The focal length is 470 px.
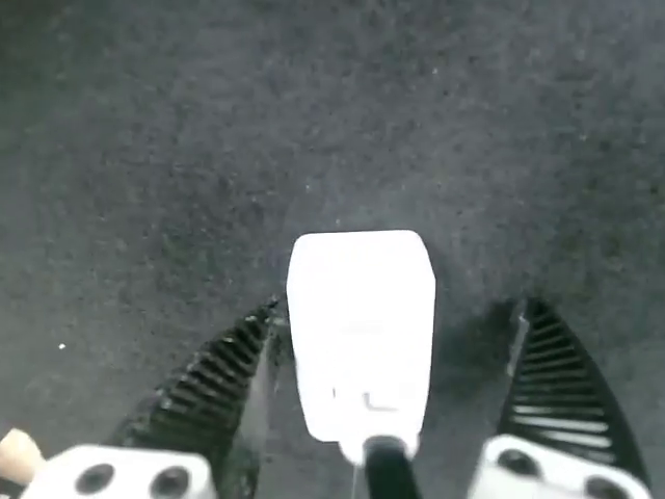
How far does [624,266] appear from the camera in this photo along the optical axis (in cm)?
11.8

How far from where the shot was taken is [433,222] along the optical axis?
11.8 cm

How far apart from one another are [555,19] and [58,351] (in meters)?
0.16

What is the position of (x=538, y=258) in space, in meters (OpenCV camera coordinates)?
(0.053, 0.004, 0.119)

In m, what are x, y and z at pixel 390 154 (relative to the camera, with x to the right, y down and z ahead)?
(0.015, -0.021, 0.111)

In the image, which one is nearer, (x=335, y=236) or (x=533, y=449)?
(x=533, y=449)

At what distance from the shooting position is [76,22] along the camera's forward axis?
103 mm

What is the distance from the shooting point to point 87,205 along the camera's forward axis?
0.409 feet

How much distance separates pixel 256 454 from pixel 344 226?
57mm

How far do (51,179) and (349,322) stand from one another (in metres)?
0.09

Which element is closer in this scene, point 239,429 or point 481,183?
point 239,429

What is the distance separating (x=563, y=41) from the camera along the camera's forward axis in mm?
96

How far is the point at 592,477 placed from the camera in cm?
7.2

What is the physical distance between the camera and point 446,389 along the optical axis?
0.14 meters

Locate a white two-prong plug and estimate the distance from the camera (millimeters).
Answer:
(361,329), 111 millimeters

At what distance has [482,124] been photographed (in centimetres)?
10.5

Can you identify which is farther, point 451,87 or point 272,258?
point 272,258

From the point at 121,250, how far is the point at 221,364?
52 mm
